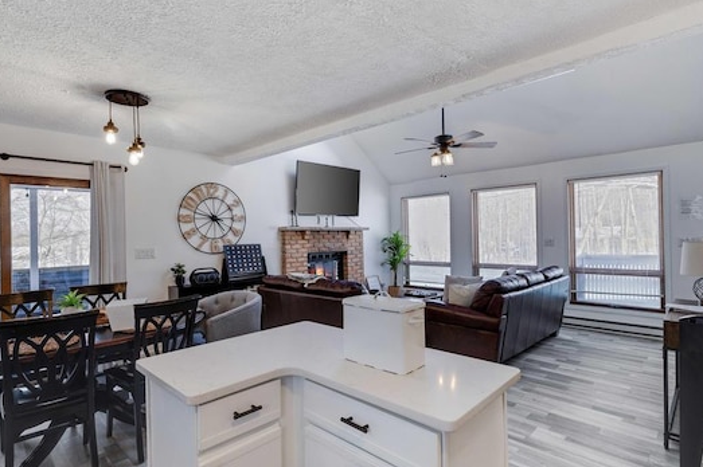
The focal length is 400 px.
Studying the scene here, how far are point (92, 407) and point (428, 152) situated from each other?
5.98 m

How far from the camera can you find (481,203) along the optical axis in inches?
283

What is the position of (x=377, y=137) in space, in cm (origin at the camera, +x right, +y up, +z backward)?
(44, 169, -711)

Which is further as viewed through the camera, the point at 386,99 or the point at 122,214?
the point at 122,214

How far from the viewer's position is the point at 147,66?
2.55 metres

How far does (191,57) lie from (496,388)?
244 centimetres

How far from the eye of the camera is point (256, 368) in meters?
1.49

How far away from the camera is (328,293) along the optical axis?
13.5 feet

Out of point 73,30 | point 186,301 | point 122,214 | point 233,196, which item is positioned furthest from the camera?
point 233,196

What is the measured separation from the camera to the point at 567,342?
4.97 metres

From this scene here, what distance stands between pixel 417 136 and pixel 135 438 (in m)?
5.59

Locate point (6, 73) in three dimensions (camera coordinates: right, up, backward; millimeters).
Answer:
(-2298, 1067, -2588)

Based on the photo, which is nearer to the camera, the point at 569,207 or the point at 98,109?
the point at 98,109

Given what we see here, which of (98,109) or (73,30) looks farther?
(98,109)

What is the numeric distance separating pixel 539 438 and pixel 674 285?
409 centimetres

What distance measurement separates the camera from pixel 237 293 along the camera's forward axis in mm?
3942

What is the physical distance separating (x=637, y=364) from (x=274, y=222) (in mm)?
4838

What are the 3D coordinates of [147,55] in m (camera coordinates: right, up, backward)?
(-1.24, 1.08, -2.40)

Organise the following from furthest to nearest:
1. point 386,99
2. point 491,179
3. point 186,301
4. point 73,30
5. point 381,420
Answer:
point 491,179
point 386,99
point 186,301
point 73,30
point 381,420

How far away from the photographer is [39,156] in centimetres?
401

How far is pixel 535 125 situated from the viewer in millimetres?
5672

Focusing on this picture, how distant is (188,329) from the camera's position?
8.60 ft

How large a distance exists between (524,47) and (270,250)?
14.9 feet
